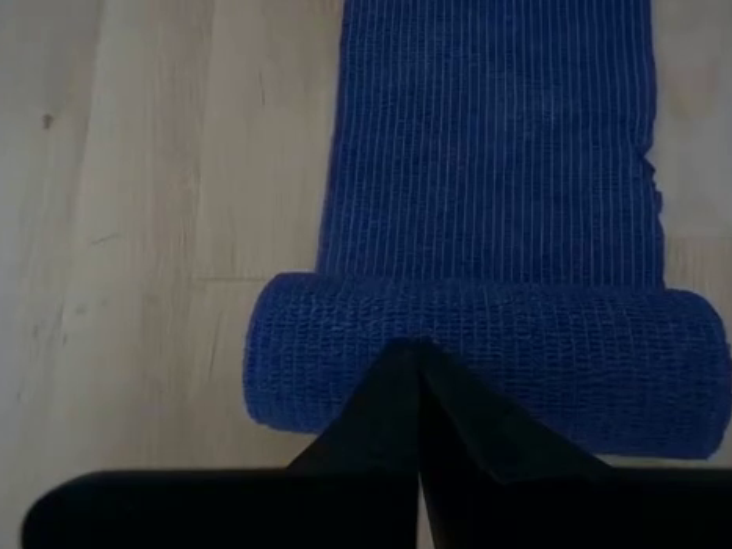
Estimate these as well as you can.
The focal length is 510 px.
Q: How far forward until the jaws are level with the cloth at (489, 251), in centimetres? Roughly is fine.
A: 4 centimetres
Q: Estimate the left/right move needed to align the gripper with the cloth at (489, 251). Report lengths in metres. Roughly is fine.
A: Right 0.02 metres
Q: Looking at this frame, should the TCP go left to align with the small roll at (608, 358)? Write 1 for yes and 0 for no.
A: 0
